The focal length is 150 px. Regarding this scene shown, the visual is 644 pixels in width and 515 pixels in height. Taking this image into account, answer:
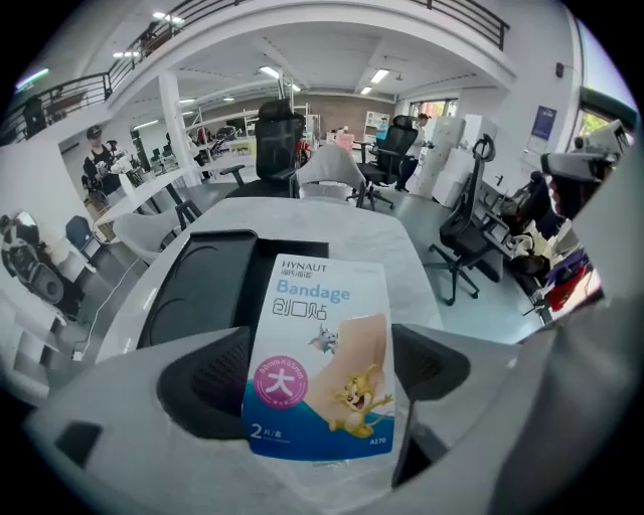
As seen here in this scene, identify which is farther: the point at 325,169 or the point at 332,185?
the point at 332,185

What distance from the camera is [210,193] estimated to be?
2.232 m

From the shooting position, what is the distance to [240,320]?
0.177m

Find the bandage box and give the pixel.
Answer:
[323,361]

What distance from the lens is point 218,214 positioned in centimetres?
42.1

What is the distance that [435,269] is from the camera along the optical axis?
124.6 centimetres

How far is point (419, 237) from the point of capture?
1.610 m

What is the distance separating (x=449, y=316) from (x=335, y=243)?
4.042 ft

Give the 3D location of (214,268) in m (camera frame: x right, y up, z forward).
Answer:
(-0.167, -0.022, 0.207)

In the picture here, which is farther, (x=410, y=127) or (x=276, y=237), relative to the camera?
(x=410, y=127)

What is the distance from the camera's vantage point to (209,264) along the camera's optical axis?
211 millimetres

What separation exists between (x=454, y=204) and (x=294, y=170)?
2879 millimetres

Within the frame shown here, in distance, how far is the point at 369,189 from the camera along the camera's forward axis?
2016mm

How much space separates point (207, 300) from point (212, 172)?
152.93 inches

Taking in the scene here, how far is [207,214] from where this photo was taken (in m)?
0.421

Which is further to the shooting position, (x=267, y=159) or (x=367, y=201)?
(x=367, y=201)

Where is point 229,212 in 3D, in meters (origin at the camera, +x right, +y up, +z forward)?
(-0.292, 0.131, 0.430)

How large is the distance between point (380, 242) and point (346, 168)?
0.897 metres
